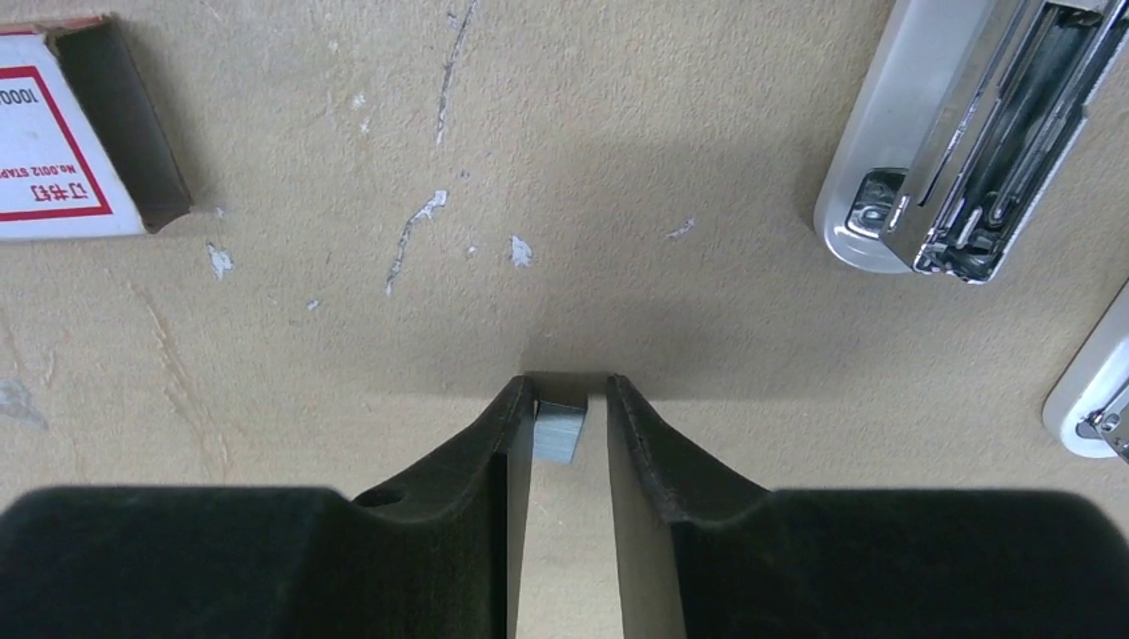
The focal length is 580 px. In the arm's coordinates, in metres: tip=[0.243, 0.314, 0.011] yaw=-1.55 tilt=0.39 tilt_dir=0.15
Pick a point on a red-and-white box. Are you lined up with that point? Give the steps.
Red-and-white box: at (92, 185)
Where the gripper would land: (569, 384)
Error right in the picture ≈ -0.090 m
Error up in the picture ≈ 0.056 m
Picture right, in the arm's axes = (cos(yaw), sin(yaw)) = (cos(-1.55), sin(-1.55)) = (0.021, -1.000)
Picture up, in the arm's axes = (-sin(yaw), cos(yaw)) = (1.000, 0.021)
Move = error right * picture right + error up * picture up = -0.090 * (0.021, -1.000) + 0.056 * (1.000, 0.021) = (0.054, 0.091) m
New position = tip + move = (0.243, 0.314) + (0.054, 0.091) = (0.297, 0.405) m
Distance to move = sqrt(0.054^2 + 0.091^2) = 0.106 m
Lined up (within 0.02 m)? 0.106 >= 0.02, so no
